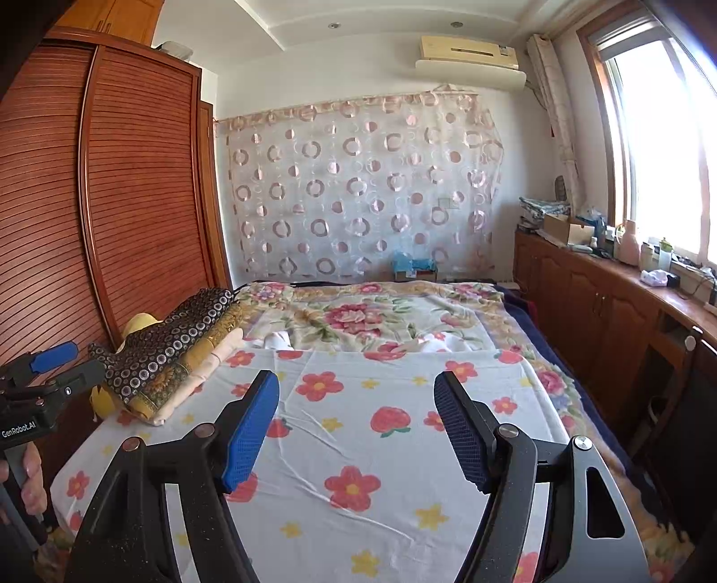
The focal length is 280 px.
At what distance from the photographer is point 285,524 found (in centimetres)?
24.4

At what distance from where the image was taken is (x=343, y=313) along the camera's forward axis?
1321mm

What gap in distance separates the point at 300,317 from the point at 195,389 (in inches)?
33.16

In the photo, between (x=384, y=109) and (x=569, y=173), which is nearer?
(x=569, y=173)

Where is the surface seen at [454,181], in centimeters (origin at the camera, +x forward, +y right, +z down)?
(191.3, 76.3, -98.0)

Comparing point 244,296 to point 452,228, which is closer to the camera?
point 244,296

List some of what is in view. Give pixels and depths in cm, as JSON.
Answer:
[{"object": "bed", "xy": [358, 448], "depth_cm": 35.1}]

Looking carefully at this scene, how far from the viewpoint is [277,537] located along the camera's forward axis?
0.226m

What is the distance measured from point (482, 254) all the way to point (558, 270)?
0.804 m

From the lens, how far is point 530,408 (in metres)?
0.374

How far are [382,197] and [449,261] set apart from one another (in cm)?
75.2

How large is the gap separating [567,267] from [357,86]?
1974 millimetres

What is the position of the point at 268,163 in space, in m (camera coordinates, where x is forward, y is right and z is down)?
(1.997, -0.726, -1.196)

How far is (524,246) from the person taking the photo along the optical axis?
1.802 meters

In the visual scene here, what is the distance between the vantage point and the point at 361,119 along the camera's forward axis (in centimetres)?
179.3

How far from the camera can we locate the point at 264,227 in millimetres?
2239

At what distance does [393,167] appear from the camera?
1938mm

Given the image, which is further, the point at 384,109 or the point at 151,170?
the point at 384,109
